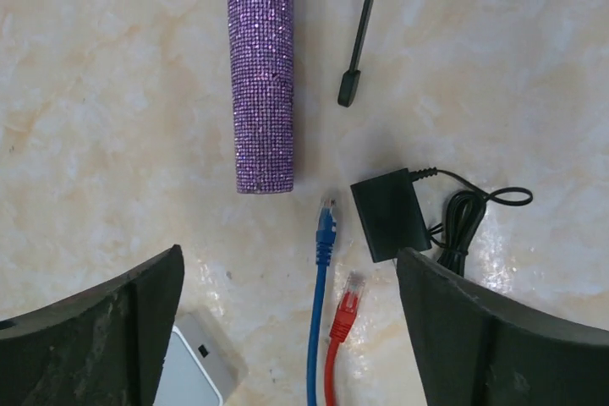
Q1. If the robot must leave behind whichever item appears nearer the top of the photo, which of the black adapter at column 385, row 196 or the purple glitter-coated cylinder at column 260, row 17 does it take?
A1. The black adapter

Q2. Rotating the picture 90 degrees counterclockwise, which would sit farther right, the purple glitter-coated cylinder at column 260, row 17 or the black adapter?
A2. The black adapter

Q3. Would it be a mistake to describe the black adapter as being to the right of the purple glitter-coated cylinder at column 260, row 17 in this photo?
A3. No

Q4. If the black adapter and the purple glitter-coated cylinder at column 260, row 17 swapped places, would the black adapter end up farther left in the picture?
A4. Yes

